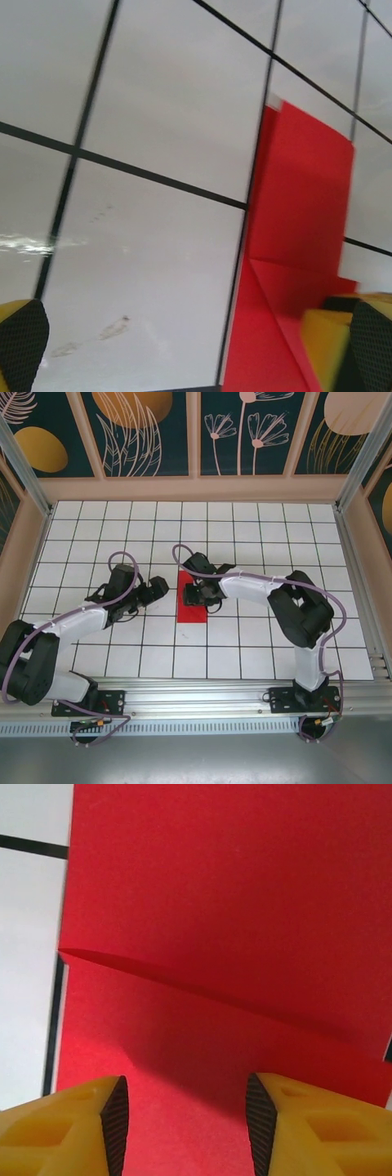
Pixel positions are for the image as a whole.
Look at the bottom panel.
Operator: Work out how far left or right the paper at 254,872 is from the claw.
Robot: Right 1.7 cm
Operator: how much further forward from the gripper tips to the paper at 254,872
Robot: 2.7 cm
